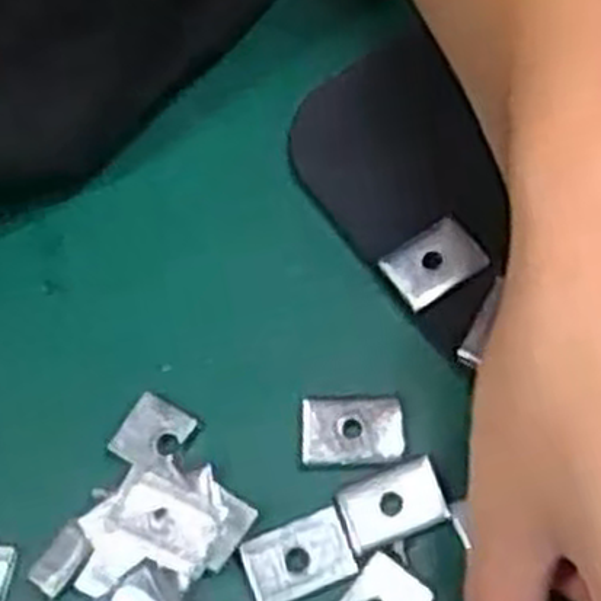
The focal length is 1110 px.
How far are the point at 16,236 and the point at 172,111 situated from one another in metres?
0.063

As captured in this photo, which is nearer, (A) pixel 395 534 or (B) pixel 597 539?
(B) pixel 597 539

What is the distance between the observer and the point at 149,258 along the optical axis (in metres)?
0.349

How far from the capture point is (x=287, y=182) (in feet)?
1.160

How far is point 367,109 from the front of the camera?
0.356 m

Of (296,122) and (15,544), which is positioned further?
(296,122)

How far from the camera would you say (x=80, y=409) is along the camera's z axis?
0.329 metres

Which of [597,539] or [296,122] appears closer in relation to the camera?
[597,539]

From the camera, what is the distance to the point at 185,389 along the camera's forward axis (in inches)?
12.99

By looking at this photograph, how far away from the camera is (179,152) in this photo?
36.2 centimetres

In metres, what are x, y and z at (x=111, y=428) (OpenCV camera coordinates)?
(-0.053, 0.036, 0.324)

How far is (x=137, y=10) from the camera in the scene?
316 mm

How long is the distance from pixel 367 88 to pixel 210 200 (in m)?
0.062

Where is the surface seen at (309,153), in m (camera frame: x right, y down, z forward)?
(0.003, -0.047, 0.355)

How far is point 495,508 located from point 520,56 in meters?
0.104

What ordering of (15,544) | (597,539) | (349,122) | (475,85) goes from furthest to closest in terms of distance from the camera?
1. (349,122)
2. (15,544)
3. (475,85)
4. (597,539)

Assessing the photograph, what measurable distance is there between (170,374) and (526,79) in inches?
5.59

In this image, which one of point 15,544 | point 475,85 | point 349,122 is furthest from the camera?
point 349,122

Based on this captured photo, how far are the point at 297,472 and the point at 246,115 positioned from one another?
0.119 metres

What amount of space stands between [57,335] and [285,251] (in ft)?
0.237

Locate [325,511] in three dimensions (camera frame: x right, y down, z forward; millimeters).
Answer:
(7, 57, 309)

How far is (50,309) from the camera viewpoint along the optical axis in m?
0.344

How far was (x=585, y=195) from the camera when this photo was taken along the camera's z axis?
23.2 centimetres
